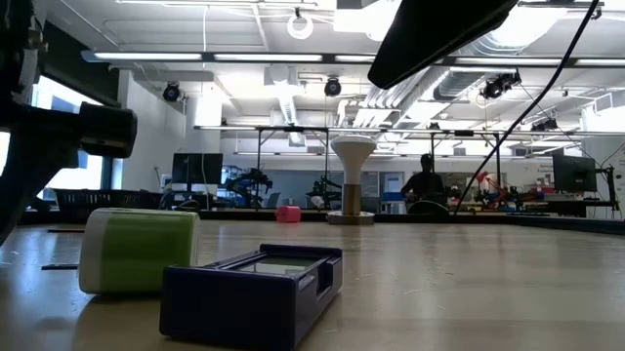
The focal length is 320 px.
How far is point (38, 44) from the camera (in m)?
0.168
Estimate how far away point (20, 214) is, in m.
0.195
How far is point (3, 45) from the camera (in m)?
0.157
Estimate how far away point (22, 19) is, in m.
0.154
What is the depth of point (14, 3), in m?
0.153
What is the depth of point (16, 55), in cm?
18.4
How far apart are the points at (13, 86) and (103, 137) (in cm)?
5.3
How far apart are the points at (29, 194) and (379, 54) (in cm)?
22.9
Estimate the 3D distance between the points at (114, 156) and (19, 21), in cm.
11.1
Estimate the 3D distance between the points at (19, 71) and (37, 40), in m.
0.041
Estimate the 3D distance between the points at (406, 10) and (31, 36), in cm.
18.4
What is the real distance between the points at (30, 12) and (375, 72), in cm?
17.5
